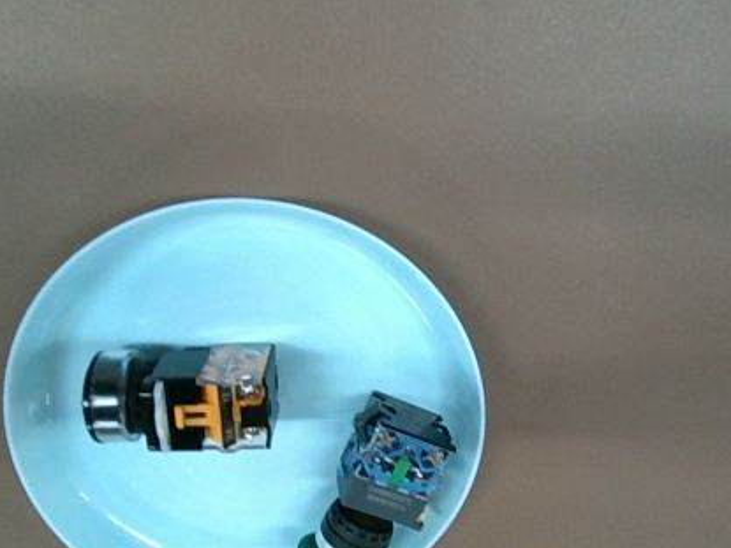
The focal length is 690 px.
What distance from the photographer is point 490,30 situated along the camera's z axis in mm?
244

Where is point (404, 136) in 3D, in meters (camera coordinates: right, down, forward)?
(0.014, -0.050, 0.254)

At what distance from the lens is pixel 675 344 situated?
28.3 cm

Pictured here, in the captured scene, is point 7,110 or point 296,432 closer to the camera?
point 7,110

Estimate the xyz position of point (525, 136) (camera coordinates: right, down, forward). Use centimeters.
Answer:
(5.9, -5.1, 25.6)

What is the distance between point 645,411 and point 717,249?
75 mm

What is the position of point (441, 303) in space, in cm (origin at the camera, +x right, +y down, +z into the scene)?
(2.8, 1.1, 25.2)

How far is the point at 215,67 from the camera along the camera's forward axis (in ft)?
0.80

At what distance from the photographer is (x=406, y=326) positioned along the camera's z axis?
27.2 centimetres

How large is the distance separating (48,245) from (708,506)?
12.11 inches

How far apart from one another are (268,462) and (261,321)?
0.211 feet

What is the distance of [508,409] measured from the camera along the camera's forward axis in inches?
11.36

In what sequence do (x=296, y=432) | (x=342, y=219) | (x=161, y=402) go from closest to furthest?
(x=161, y=402)
(x=342, y=219)
(x=296, y=432)

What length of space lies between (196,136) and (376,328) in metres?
0.10

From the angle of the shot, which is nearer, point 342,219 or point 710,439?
point 342,219

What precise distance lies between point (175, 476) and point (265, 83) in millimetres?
166

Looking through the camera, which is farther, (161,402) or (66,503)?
(66,503)

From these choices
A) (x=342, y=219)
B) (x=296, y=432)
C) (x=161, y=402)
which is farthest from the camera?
(x=296, y=432)

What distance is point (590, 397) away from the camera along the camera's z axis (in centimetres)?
28.9

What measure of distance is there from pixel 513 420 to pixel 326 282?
102 mm

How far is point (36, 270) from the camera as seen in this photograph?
0.859 ft

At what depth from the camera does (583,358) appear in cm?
28.3

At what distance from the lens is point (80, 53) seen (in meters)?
0.24
